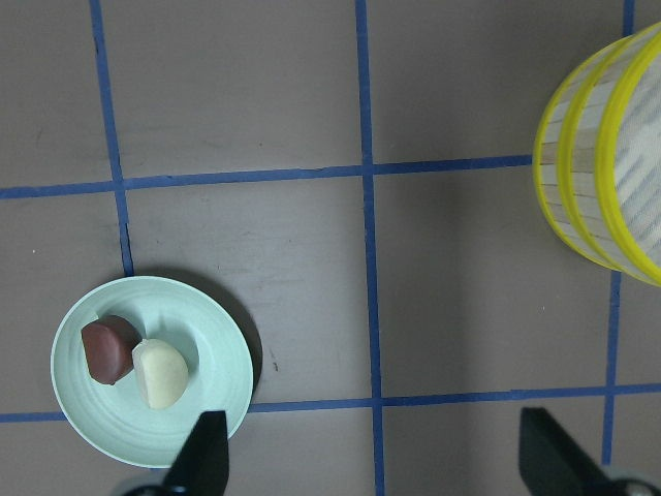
direct distance the reddish-brown bun at <106, 349>–the cream-white bun at <162, 372> (cm) ... 6
the reddish-brown bun at <106, 349> depth (from camera) (cm) ... 45
direct distance the spot at pixel <558, 114>–the spot at pixel <297, 370> (cm) ... 34
depth to the spot at pixel <614, 318> (cm) ... 48
depth of the spot at pixel <208, 98> (cm) ... 45
the cream-white bun at <162, 372> z distance from camera (cm) ... 45
d(the spot at pixel <282, 193>, the spot at pixel <293, 241>) (cm) ... 5
